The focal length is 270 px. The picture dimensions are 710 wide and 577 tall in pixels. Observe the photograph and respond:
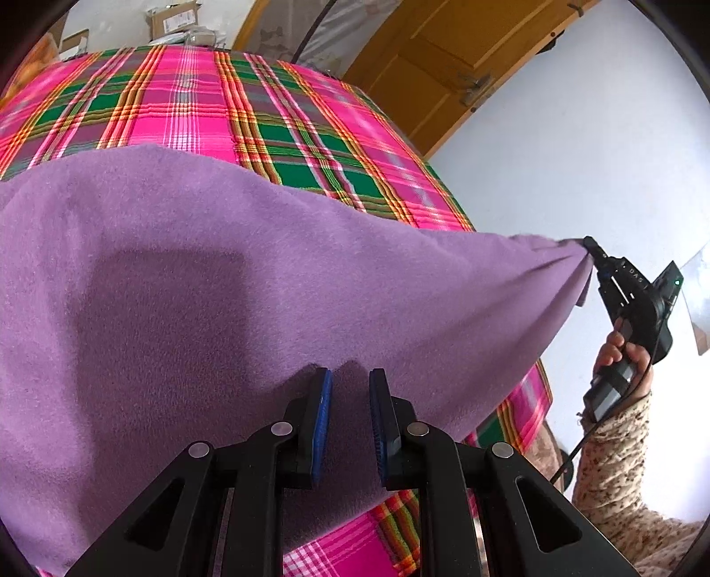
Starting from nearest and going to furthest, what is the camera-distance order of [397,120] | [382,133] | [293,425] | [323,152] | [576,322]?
1. [293,425]
2. [323,152]
3. [382,133]
4. [576,322]
5. [397,120]

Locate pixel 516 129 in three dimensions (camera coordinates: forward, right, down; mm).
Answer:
(890, 739, -800)

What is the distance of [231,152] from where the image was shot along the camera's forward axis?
7.26 inches

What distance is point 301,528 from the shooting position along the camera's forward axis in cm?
8.9

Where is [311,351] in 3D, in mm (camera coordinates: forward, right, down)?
(131, -20, 22)

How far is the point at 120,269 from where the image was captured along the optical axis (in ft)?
0.285

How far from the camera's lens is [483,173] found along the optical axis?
1.092 m

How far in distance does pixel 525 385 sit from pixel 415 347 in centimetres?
18.6

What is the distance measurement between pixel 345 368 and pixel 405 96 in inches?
55.63

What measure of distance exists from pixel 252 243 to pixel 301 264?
0.029m

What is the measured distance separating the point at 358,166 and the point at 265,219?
7.30 inches

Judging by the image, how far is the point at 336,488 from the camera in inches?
4.17

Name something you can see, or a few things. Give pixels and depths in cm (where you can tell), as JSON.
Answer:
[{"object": "speckled sleeve", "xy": [621, 466]}, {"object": "purple fleece cloth", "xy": [266, 275], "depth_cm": 12.8}]

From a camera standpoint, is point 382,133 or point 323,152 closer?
point 323,152

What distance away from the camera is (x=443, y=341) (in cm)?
17.8

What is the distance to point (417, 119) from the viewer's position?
102.4 cm

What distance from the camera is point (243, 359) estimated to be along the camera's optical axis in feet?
0.364

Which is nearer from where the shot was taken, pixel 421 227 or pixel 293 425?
pixel 293 425
